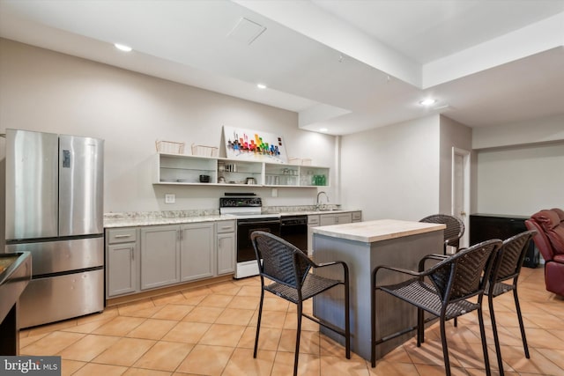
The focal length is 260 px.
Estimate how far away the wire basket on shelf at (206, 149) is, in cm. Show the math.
Edge pixels: (191, 149), (218, 152)
True size ≈ 41.6 cm
Size in the image = sqrt((218 - 191)^2 + (152 - 149)^2) = 27 px
Distance from the camera = focal length * true size / size in the image = 260 * 41.6 / 27 = 400.6 cm
